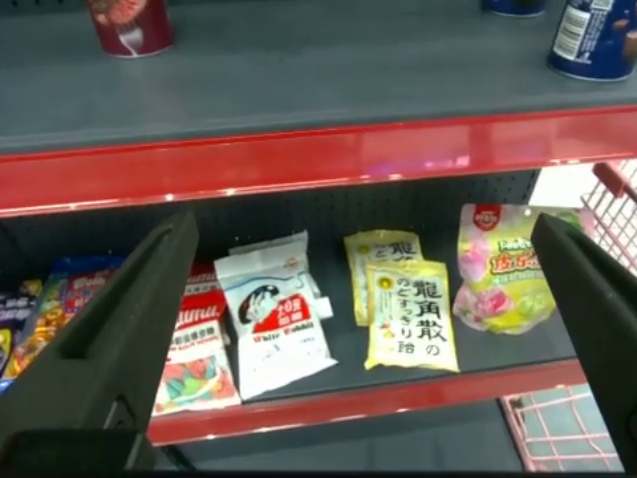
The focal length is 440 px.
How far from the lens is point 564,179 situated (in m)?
0.756

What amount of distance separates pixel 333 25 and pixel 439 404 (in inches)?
20.26

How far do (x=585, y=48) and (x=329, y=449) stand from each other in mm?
849

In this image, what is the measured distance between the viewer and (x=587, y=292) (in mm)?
97

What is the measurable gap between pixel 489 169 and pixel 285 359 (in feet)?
1.322

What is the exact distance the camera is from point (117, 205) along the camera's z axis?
305 mm

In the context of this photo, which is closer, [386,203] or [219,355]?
[219,355]

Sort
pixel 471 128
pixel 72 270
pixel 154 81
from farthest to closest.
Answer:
1. pixel 72 270
2. pixel 154 81
3. pixel 471 128

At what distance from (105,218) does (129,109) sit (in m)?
0.428

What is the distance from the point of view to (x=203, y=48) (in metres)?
0.414

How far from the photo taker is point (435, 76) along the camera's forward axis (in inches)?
13.69

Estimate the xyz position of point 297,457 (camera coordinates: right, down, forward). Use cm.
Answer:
(-4.1, 45.5, 90.1)

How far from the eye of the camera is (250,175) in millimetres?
303

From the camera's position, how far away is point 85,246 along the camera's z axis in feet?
2.410

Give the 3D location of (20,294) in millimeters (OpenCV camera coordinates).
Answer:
(-477, 89, 718)

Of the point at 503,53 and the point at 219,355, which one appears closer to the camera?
the point at 503,53

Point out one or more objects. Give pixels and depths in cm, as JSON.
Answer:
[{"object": "snack bags", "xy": [409, 312], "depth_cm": 64.6}]

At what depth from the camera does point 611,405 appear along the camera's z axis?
0.088 metres
